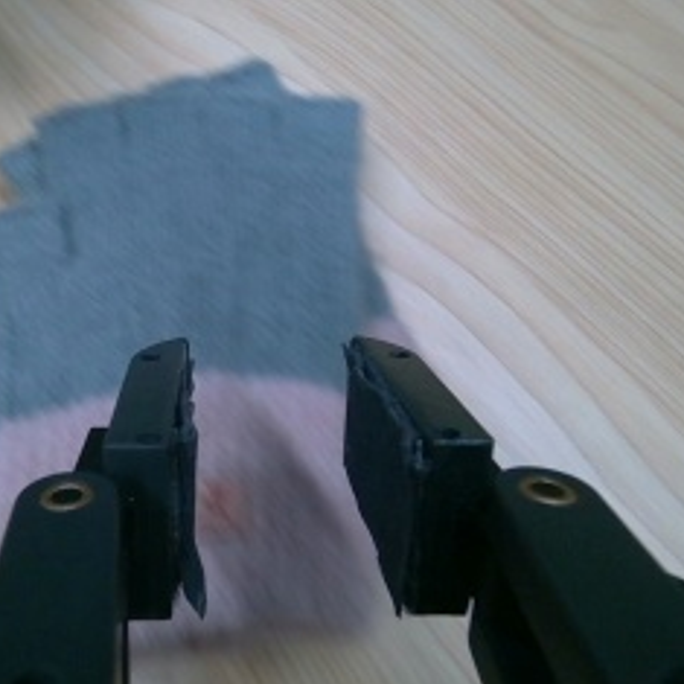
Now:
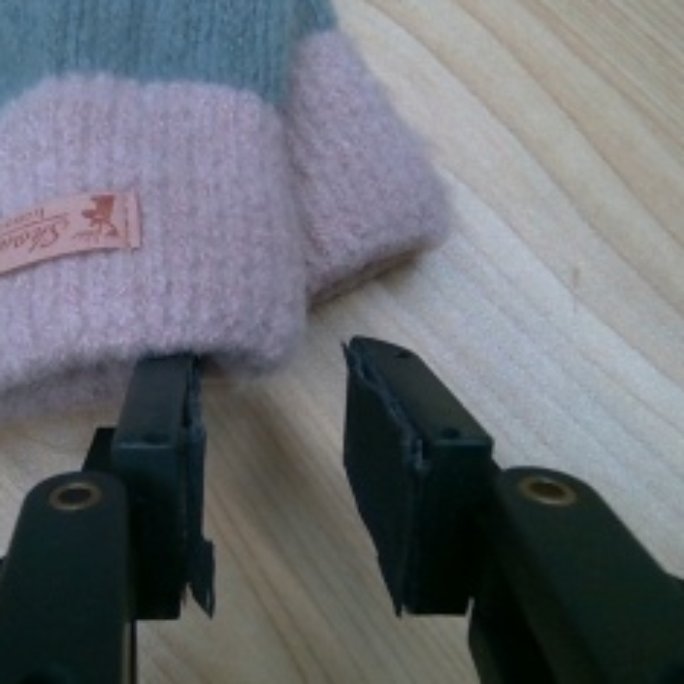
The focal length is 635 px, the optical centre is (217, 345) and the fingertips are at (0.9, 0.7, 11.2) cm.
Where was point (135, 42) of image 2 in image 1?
[237, 339]
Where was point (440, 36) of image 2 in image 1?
[478, 318]
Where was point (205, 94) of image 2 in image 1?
[291, 384]
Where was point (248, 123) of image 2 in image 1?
[327, 414]
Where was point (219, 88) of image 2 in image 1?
[303, 379]
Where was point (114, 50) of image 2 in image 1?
[220, 347]
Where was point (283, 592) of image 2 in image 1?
out of view
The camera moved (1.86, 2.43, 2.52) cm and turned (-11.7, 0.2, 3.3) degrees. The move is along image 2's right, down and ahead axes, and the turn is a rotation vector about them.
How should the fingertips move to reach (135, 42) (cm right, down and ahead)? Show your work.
Same point in image 1: (237, 339)
Lens distortion: small
With the camera's turn undone = (237, 339) rotated by (11.7, -0.2, -3.3) degrees = (231, 206)
Shift in y = 206 - 42 = 164 px
Pixels from centre = 206 - 345 = -139 px
Depth = (focal length × move down - pixels from centre × move ahead) / shift = (635 × 2.43 - (-139) × 2.52) / 164 = (1543.05 - (-350.28)) / 164 = 1893.33 / 164 = 11.5 cm
Right of the camera = (x - centre x) × depth / focal length = (135 - 217) × 11.5 / 635 = -1.5 cm
Down from the camera = (y - centre y) × depth / focal length = (42 - 345) × 11.5 / 635 = -5.5 cm
From the fingertips = (right, down, depth) - fingertips = (-1.5, -5.5, 11.5) - (0.9, 0.7, 11.2) = (-2.4, -6.2, 0.3) cm
Would closing now pinch that exact spot? no
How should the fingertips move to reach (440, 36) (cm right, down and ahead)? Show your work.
Same point in image 1: (478, 318)
Lens distortion: small
With the camera's turn undone = (478, 318) rotated by (11.7, -0.2, -3.3) degrees = (478, 170)
Shift in y = 170 - 36 = 134 px
Pixels from centre = 170 - 345 = -175 px
Depth = (focal length × move down - pixels from centre × move ahead) / shift = (635 × 2.43 - (-175) × 2.52) / 134 = (1543.05 - (-441)) / 134 = 1984.05 / 134 = 14.8 cm
Right of the camera = (x - centre x) × depth / focal length = (440 - 217) × 14.8 / 635 = 5.2 cm
Down from the camera = (y - centre y) × depth / focal length = (36 - 345) × 14.8 / 635 = -7.2 cm
From the fingertips = (right, down, depth) - fingertips = (5.2, -7.2, 14.8) - (0.9, 0.7, 11.2) = (4.3, -7.9, 3.6) cm
Would closing now pinch that exact spot? no
